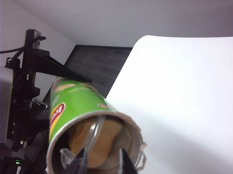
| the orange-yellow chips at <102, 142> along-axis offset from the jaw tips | 2.4 cm |
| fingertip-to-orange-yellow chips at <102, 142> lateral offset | left 0.4 cm |
